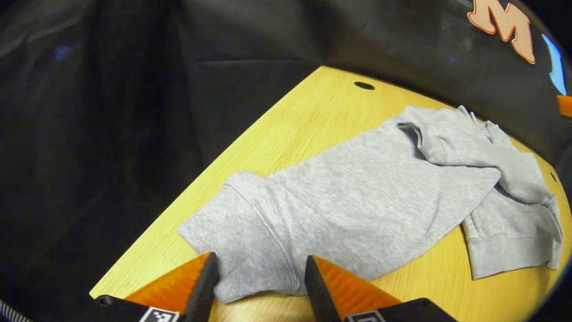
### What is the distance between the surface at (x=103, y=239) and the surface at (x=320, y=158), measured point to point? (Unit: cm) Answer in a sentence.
It's about 46.4 cm.

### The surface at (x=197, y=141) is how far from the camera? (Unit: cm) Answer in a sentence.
The depth is 65.9 cm.

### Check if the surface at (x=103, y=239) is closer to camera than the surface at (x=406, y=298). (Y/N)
N

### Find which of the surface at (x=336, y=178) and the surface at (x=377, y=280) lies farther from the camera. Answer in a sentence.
The surface at (x=336, y=178) is deeper.

